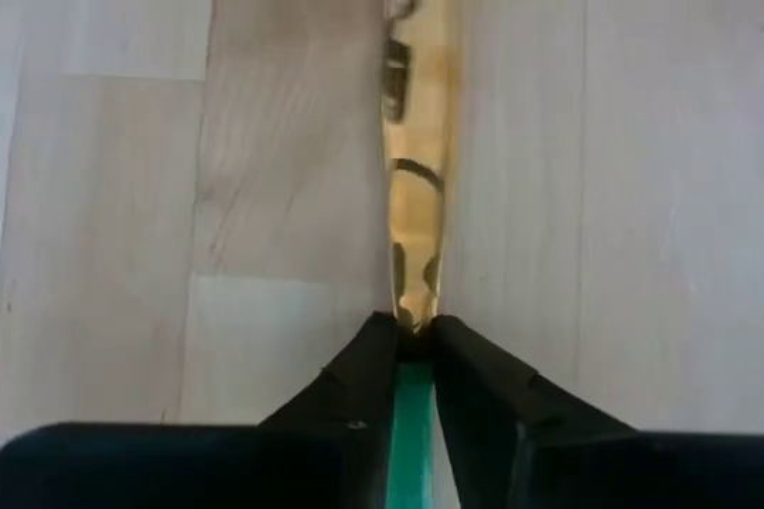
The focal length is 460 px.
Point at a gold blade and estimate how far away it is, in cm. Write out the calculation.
Location: (423, 57)
Endpoints: (386, 166), (453, 166)
Apparent size = 453 - 386 = 67 px
Actual size: about 1.6 cm
Depth = focal length * actual size / apparent size = 460 * 1.6 / 67 = 11.0 cm
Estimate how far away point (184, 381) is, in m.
0.108
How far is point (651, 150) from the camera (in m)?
0.110
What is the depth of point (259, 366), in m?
0.108
